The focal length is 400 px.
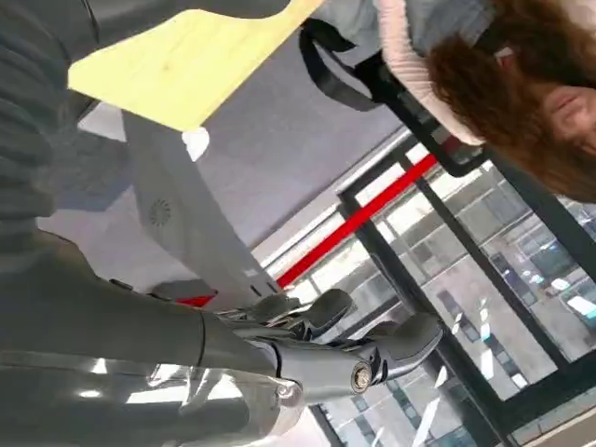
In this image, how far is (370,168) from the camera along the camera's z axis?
10.695 ft

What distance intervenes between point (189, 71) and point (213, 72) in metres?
0.042

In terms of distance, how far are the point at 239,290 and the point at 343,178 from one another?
2055 millimetres

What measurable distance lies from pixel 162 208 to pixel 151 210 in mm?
47

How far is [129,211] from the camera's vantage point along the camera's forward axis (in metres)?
2.056

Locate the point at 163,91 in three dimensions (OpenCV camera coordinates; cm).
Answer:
(-20.2, -20.0, 63.0)

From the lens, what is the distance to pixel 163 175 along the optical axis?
1383mm

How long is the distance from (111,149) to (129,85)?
112.4 cm

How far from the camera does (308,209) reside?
10.756 feet

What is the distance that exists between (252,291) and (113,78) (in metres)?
0.872

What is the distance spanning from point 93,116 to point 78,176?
1.205ft

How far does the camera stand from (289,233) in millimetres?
3342

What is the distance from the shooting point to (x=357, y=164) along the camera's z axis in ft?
10.346

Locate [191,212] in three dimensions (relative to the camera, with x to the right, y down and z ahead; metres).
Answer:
(-0.344, -0.035, 1.348)

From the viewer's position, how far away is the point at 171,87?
2.072 ft

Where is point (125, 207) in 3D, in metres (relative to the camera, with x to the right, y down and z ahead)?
(-0.824, -0.078, 2.011)

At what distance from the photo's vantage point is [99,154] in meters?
1.595

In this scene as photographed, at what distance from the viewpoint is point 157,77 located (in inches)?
23.73
